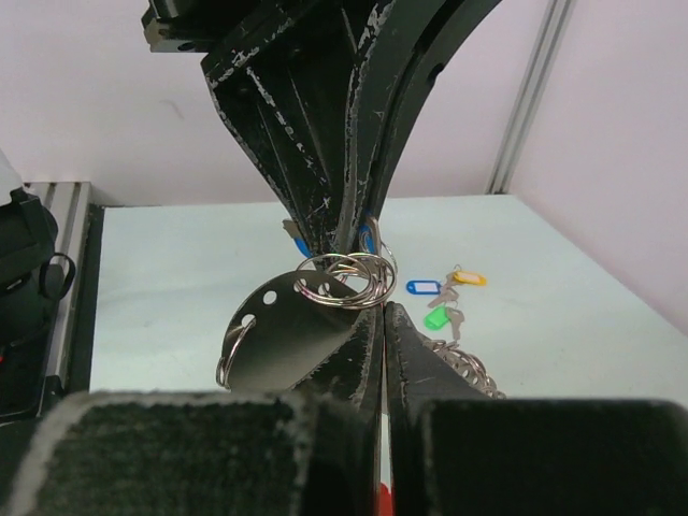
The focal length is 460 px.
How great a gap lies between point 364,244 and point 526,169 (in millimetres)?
804

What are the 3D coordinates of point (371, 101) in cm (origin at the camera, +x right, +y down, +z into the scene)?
(0.8, -4.4, 13.0)

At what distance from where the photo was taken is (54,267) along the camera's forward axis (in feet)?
1.599

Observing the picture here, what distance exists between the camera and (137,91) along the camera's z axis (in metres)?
0.657

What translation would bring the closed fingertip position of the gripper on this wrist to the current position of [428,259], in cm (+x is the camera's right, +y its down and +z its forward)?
(11.0, -1.5, 51.2)

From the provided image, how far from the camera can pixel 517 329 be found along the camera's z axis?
0.556 metres

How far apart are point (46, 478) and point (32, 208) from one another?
41.3cm

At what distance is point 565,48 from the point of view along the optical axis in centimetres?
75.4

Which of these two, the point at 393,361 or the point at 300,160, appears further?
the point at 300,160

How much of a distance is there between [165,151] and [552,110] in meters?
0.651

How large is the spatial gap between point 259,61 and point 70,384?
1.291 ft

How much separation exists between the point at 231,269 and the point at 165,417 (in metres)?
0.562

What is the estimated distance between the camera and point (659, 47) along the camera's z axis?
1.981ft

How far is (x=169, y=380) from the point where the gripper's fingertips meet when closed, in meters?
0.348

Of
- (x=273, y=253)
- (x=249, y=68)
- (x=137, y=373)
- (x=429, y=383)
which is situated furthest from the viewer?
(x=273, y=253)

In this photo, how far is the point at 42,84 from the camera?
2.037ft

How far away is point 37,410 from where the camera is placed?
1.291 feet

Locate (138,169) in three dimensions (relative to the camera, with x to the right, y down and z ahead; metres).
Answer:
(-0.304, -0.132, 0.717)

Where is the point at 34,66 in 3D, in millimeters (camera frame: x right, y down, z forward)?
(-382, -238, 608)

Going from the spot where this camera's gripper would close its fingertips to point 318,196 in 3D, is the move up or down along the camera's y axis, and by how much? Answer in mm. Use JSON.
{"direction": "up", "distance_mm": 39}

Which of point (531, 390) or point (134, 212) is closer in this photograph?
point (531, 390)

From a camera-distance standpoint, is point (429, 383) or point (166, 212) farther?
point (166, 212)

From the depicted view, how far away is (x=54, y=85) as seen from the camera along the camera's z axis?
625 millimetres

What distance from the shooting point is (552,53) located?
779mm

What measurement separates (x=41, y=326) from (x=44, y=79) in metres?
0.351

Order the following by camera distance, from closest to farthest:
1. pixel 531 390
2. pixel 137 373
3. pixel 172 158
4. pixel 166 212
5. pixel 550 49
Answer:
pixel 137 373 < pixel 531 390 < pixel 166 212 < pixel 172 158 < pixel 550 49

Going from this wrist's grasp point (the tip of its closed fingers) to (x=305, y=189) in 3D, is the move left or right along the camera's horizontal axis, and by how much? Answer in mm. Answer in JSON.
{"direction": "left", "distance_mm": 26}
